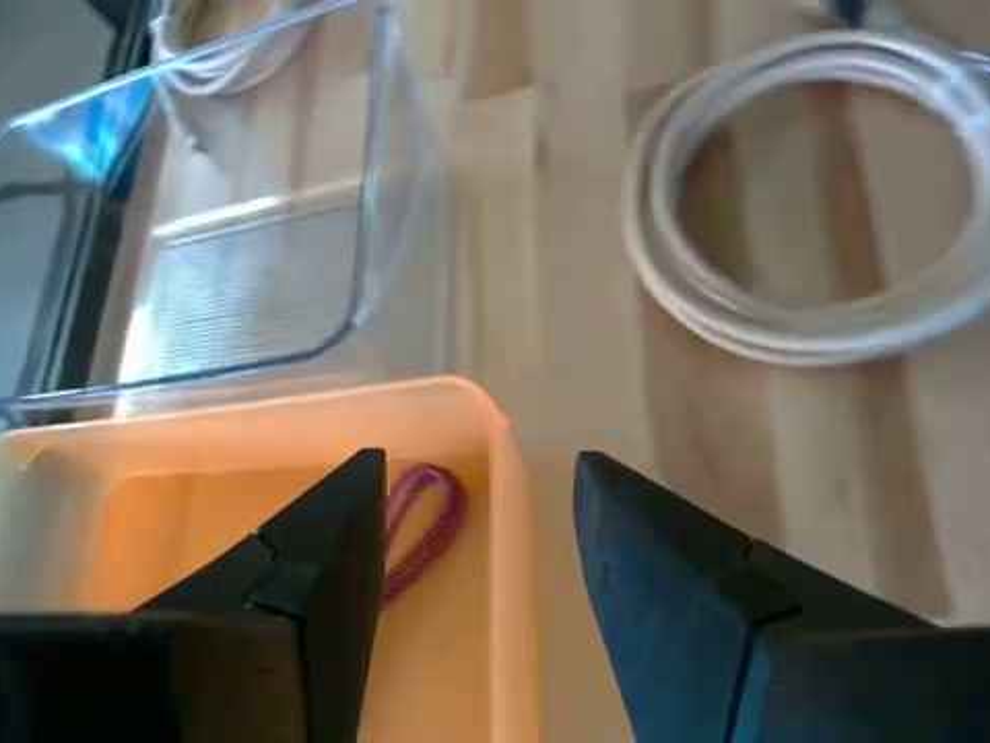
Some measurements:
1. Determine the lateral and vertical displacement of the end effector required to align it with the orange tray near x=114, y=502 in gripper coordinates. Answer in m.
left by 0.181, then down by 0.131
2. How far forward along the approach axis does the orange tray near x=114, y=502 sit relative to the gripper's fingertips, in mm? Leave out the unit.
219
